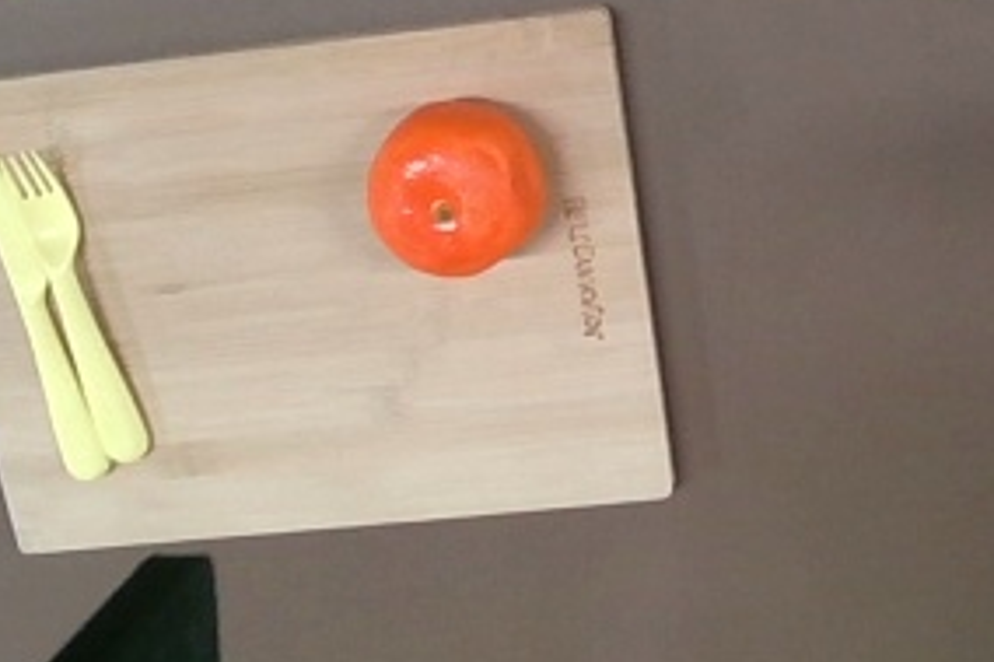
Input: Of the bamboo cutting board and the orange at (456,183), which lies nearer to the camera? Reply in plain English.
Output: Of the bamboo cutting board and the orange at (456,183), nearest the camera position is the orange.
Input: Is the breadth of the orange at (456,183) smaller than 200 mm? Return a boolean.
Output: True
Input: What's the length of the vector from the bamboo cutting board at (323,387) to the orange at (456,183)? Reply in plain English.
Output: distance from the bamboo cutting board at (323,387) to the orange at (456,183) is roughly 157 mm
